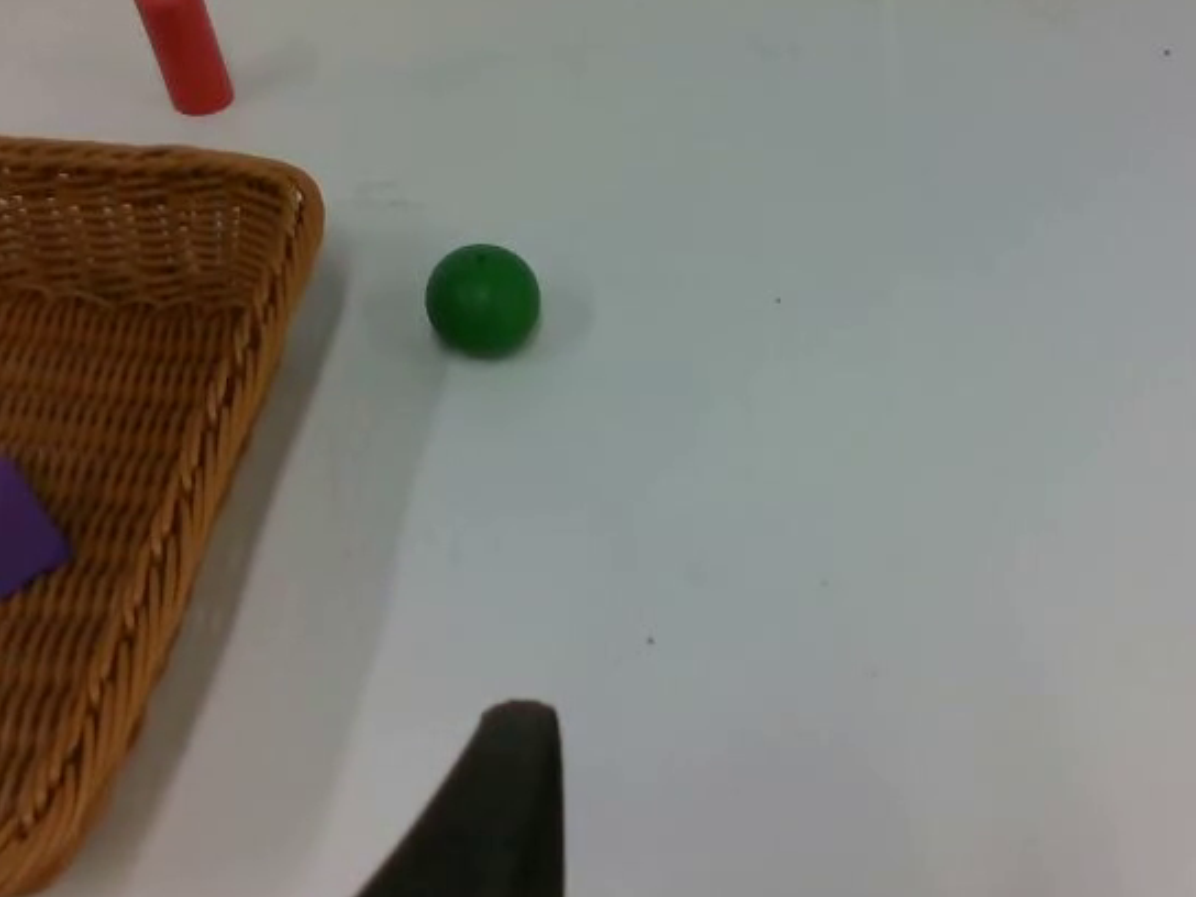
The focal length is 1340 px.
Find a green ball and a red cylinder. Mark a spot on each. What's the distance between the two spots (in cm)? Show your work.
Green ball: at (482, 291), depth ≈ 49.0 cm
Red cylinder: at (170, 1), depth ≈ 57.9 cm
Offset in the image plane ≈ 19.5 cm
Depth offset = 57.9 - 49.0 = 8.9 cm
Distance = √(offset in the image plane² + depth offset²) = √(19.5² + 8.9²) = 21.4 cm
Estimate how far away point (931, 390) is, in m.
0.498
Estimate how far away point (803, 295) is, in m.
0.534
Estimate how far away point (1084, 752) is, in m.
0.398
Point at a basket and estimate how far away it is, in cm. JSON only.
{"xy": [111, 286], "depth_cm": 53.7}
